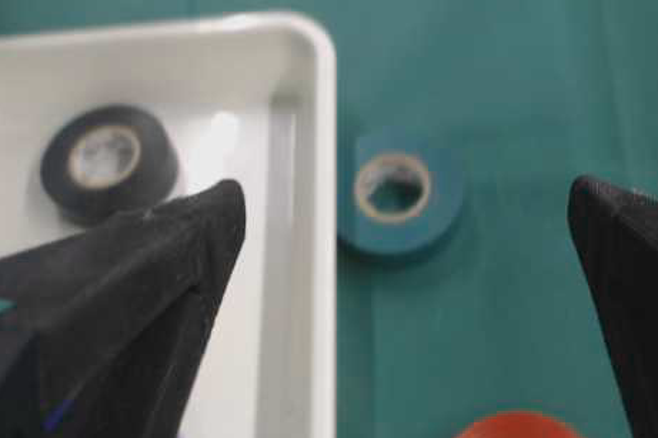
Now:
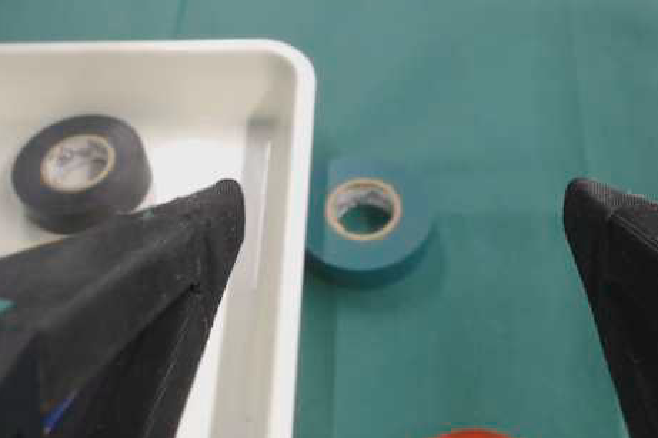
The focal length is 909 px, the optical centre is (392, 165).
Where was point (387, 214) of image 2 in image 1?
[417, 191]
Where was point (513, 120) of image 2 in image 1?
[540, 79]
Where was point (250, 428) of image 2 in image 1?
[295, 418]
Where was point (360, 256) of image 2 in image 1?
[392, 237]
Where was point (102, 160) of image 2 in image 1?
[128, 151]
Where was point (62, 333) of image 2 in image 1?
on the gripper
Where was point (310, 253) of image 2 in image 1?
[341, 237]
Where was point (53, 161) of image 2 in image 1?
[80, 156]
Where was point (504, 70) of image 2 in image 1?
[529, 25]
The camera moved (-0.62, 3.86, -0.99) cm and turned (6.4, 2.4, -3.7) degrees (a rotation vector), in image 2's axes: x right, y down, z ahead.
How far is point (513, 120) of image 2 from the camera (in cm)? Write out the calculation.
Match in image 1: (540, 79)
Lens distortion: small
Without the rotation = (540, 79) rotated by (-6.4, -2.4, 3.7) degrees = (503, 189)
Shift in y = 189 - 120 = 69 px
Pixels from centre = 189 - 165 = 24 px
Depth = (focal length · move down - pixels from centre · move ahead) / shift = (909 · 3.86 - 24 · (-0.99)) / 69 = (3508.74 - (-23.76)) / 69 = 3532.5 / 69 = 51.2 cm
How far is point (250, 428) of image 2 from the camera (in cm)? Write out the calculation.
Match in image 1: (295, 418)
Lens distortion: small
Without the rotation = (295, 418) rotated by (-6.4, -2.4, 3.7) degrees = (232, 525)
Shift in y = 525 - 428 = 97 px
Pixels from centre = 525 - 165 = 360 px
Depth = (focal length · move down - pixels from centre · move ahead) / shift = (909 · 3.86 - 360 · (-0.99)) / 97 = (3508.74 - (-356.4)) / 97 = 3865.14 / 97 = 39.8 cm
